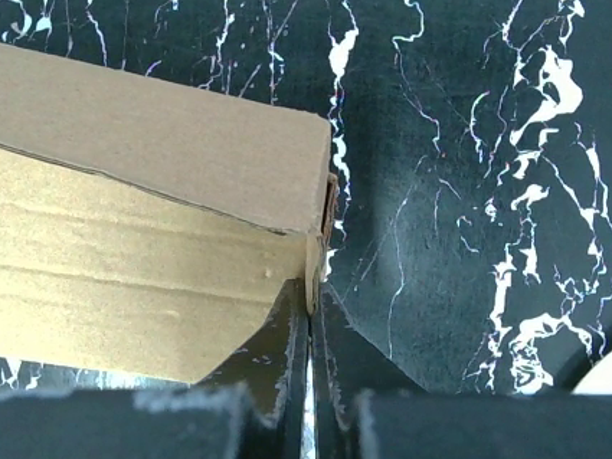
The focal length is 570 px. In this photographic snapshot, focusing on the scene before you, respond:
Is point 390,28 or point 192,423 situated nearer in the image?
point 192,423

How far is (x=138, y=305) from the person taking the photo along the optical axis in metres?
0.15

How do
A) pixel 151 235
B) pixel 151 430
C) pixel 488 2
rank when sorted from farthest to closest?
pixel 488 2 → pixel 151 235 → pixel 151 430

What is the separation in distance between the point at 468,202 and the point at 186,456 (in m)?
0.31

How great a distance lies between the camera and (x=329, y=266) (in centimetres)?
33.2

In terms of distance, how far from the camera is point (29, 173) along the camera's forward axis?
0.483ft

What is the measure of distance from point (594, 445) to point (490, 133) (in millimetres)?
310

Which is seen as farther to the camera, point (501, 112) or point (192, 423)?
point (501, 112)

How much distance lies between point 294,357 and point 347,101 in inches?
9.71

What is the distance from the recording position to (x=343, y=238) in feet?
1.08

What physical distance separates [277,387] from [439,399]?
0.167 ft

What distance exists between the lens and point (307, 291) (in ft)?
0.44

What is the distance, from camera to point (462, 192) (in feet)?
1.07

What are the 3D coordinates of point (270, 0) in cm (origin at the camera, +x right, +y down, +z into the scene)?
(-2.1, -13.1, 32.1)

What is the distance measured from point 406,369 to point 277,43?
0.20m

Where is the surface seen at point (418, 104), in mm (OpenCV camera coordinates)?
(65, -72, 322)

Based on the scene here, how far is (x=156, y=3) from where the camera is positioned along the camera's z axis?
1.064 ft

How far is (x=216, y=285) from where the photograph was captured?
14.8 cm

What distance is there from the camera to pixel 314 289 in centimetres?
13.4

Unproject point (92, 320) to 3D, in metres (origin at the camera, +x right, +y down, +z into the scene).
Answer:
(-0.057, 0.024, 0.153)

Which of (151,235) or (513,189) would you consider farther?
(513,189)

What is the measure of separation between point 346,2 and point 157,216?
0.22 metres

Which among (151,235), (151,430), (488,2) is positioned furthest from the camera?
(488,2)
